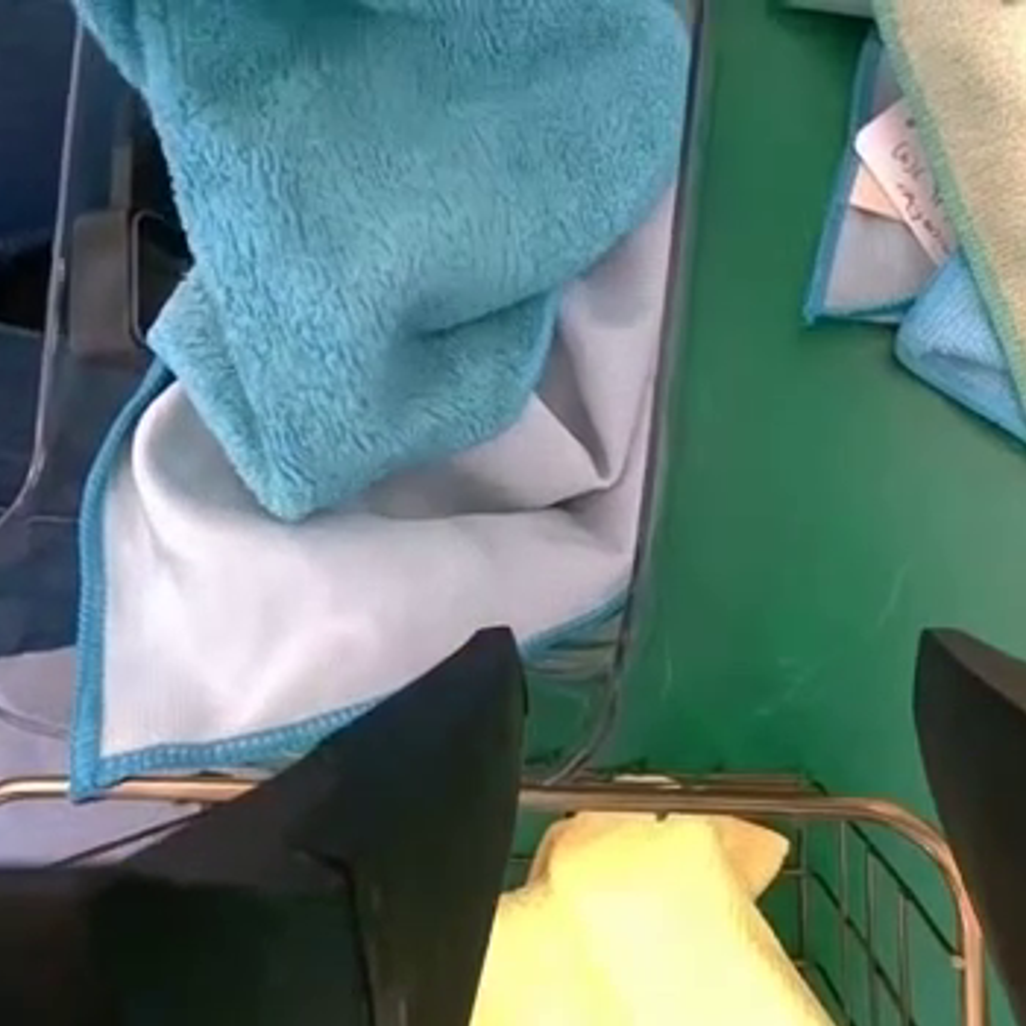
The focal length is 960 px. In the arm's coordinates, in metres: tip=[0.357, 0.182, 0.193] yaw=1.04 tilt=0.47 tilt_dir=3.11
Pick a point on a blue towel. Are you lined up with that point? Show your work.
Blue towel: at (948, 350)
Spot straight below the gripper: (812, 620)
Error right in the image ≈ 0.040 m
Error up in the image ≈ 0.079 m
Image right, in the arm's axes = (cos(yaw), sin(yaw)) = (cos(1.04), sin(1.04)) = (0.506, 0.862)
Image up, in the arm's axes = (-sin(yaw), cos(yaw)) = (-0.862, 0.506)
Move = error right * image right + error up * image up = 0.040 * (0.506, 0.862) + 0.079 * (-0.862, 0.506) = (-0.048, 0.074) m
New position = tip + move = (0.357, 0.182) + (-0.048, 0.074) = (0.309, 0.256) m
Length of the move = sqrt((-0.048)^2 + 0.074^2) = 0.088 m
Lined up (within 0.02 m)? 0.088 >= 0.02, so no
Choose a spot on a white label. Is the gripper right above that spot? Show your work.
White label: at (889, 150)
Spot straight below the gripper: (812, 620)
Error right in the image ≈ 0.025 m
Error up in the image ≈ 0.140 m
Image right, in the arm's axes = (cos(yaw), sin(yaw)) = (cos(1.04), sin(1.04)) = (0.506, 0.862)
Image up, in the arm's axes = (-sin(yaw), cos(yaw)) = (-0.862, 0.506)
Move = error right * image right + error up * image up = 0.025 * (0.506, 0.862) + 0.140 * (-0.862, 0.506) = (-0.108, 0.092) m
New position = tip + move = (0.357, 0.182) + (-0.108, 0.092) = (0.249, 0.274) m
Length of the move = sqrt((-0.108)^2 + 0.092^2) = 0.142 m
Lined up (within 0.02 m)? 0.142 >= 0.02, so no
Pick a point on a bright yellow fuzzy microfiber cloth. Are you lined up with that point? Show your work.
Bright yellow fuzzy microfiber cloth: at (637, 965)
Spot straight below the gripper: (812, 620)
Error right in the image ≈ -0.033 m
Error up in the image ≈ -0.072 m
Image right, in the arm's axes = (cos(yaw), sin(yaw)) = (cos(1.04), sin(1.04)) = (0.506, 0.862)
Image up, in the arm's axes = (-sin(yaw), cos(yaw)) = (-0.862, 0.506)
Move = error right * image right + error up * image up = -0.033 * (0.506, 0.862) + (-0.072) * (-0.862, 0.506) = (0.045, -0.065) m
New position = tip + move = (0.357, 0.182) + (0.045, -0.065) = (0.402, 0.117) m
Length of the move = sqrt(0.045^2 + (-0.065)^2) = 0.079 m
Lined up (within 0.02 m)? 0.079 >= 0.02, so no
